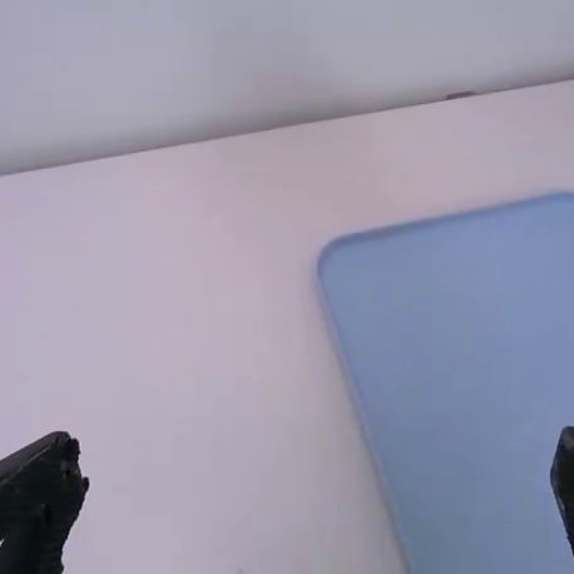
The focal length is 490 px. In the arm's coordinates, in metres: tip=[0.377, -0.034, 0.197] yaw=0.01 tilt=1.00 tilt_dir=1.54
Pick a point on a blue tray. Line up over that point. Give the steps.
Blue tray: pixel (501, 349)
Going straight down, the gripper lands at: (294, 536)
Gap right in the picture ≈ 0.153 m
Gap up in the picture ≈ 0.124 m
Picture right, in the arm's axes = (cos(yaw), sin(yaw)) = (cos(0.01), sin(0.01)) = (1.000, 0.010)
Picture up, in the arm's axes = (-sin(yaw), cos(yaw)) = (-0.010, 1.000)
Move = gap right × picture right + gap up × picture up = 0.153 × (1.000, 0.010) + 0.124 × (-0.010, 1.000) = (0.152, 0.126) m
Target = tip + move = (0.377, -0.034) + (0.152, 0.126) = (0.529, 0.092) m
Length of the move = √(0.152² + 0.126²) = 0.197 m
Already lined up (within 0.02 m)? 0.197 ≥ 0.02, so no
